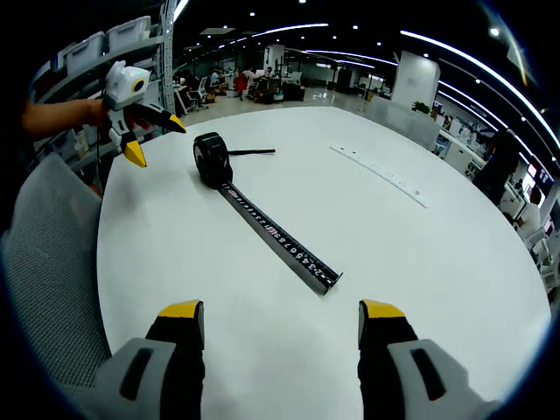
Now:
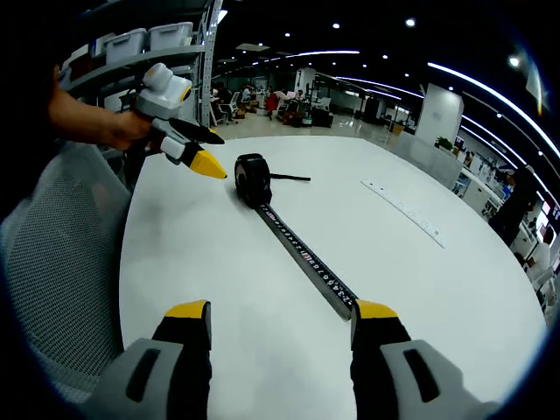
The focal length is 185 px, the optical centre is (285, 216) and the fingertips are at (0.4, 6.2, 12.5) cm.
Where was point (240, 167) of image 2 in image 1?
[197, 148]
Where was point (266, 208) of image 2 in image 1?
[228, 186]
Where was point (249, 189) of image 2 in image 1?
[209, 169]
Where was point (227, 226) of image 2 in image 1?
[193, 211]
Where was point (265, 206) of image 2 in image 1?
[227, 185]
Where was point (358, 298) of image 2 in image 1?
[333, 269]
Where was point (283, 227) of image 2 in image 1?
[246, 202]
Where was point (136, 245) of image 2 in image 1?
[110, 249]
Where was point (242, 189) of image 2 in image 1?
[203, 170]
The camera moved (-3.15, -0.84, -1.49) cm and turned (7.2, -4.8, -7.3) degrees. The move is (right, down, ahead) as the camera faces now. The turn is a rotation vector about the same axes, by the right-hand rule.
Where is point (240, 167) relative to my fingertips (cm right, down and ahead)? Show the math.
In image 1: (197, 148)
Lens distortion: too large to triangulate
Depth by eye ≈ 32.4 cm
Right of the camera ≈ -8.3 cm
Down from the camera ≈ -9.1 cm
Offset = (right, down, depth) - fingertips = (-8.3, -9.1, 32.4) - (0.4, 6.2, 12.5) = (-8.7, -15.3, 19.9) cm
Would the fingertips close on that exact spot? no
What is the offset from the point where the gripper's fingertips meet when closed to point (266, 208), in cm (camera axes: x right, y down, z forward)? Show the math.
In image 1: (228, 186)
Lens distortion: too large to triangulate
Depth by eye ≈ 32.5 cm
Right of the camera = (x - centre x) × depth / focal length = (266 - 285) × 32.5 / 185 = -3.3 cm
Down from the camera = (y - centre y) × depth / focal length = (208 - 216) × 32.5 / 185 = -1.4 cm
Offset = (right, down, depth) - fingertips = (-3.3, -1.4, 32.5) - (0.4, 6.2, 12.5) = (-3.7, -7.6, 20.0) cm
Would the fingertips close on that exact spot? no
